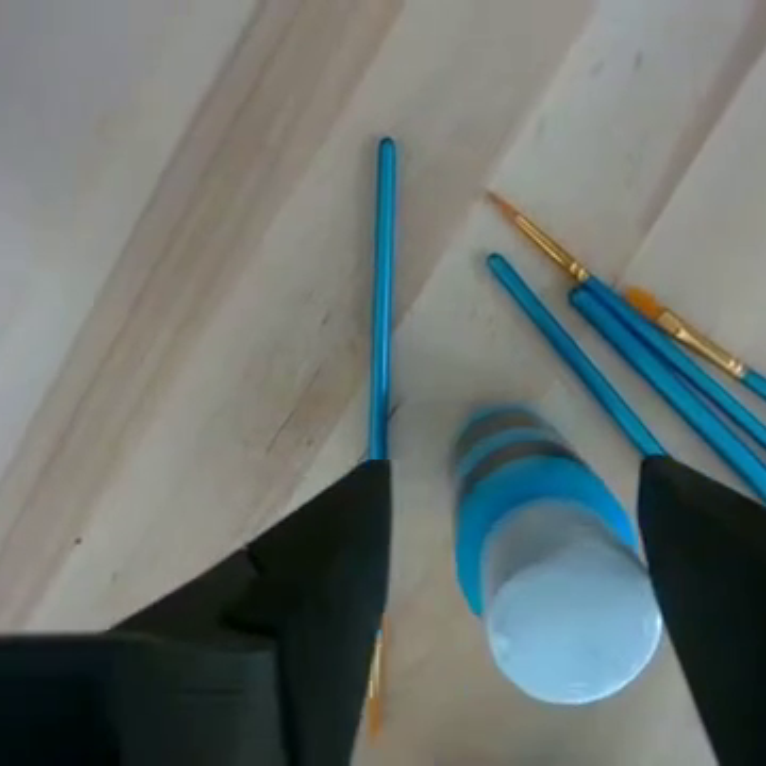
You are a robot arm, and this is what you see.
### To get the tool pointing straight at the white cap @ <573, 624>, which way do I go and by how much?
Right by 5 millimeters; down by 10 millimeters.

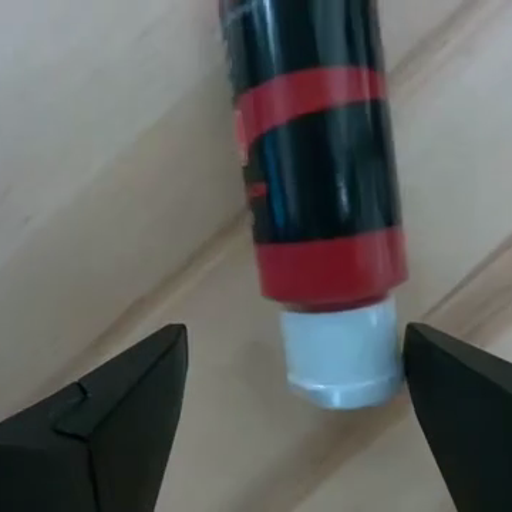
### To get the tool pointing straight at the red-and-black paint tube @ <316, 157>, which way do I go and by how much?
Right by 2 millimeters; up by 43 millimeters.

